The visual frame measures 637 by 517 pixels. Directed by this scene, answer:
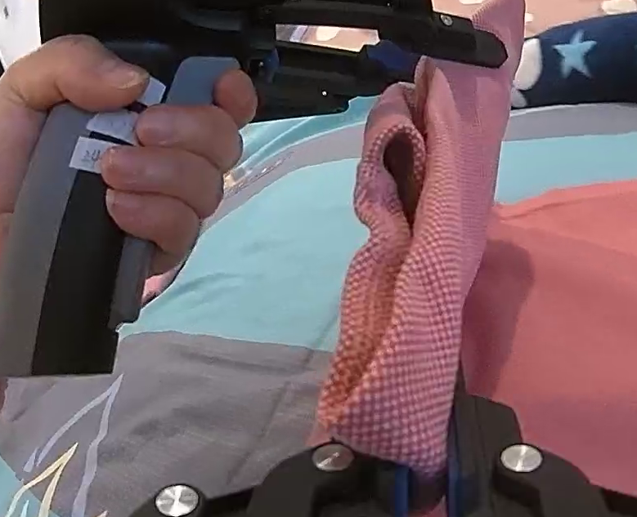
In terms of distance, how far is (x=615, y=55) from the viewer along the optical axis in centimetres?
39.7

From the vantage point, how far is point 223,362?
30.8cm

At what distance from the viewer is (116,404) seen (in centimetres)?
32.8

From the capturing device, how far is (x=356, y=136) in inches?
23.13

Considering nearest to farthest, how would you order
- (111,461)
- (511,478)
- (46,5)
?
(511,478) → (46,5) → (111,461)

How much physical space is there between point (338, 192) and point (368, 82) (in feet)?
0.781

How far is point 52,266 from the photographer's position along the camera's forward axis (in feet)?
0.396

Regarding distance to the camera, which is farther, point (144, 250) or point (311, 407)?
point (311, 407)

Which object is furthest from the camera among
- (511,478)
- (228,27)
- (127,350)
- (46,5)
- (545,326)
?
(127,350)

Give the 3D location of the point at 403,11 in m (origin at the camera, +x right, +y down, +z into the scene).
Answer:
(0.026, -0.083, 0.153)

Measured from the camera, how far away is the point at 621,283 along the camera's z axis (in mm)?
221

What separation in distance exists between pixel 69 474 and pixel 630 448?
325mm

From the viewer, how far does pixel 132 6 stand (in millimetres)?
128

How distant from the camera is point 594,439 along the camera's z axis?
0.166 m

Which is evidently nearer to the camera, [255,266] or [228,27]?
[228,27]

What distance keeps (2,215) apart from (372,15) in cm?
13.0

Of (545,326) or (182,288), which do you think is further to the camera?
(182,288)

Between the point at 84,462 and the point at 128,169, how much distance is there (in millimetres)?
247

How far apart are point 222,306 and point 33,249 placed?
25.0 cm

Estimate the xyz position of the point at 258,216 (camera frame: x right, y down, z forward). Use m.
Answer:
(-0.058, -0.040, 0.481)

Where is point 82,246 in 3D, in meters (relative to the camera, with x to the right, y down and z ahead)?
(-0.064, -0.002, 0.125)

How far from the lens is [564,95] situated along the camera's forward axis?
47.1 cm

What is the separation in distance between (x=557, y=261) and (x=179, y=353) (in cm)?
25.4
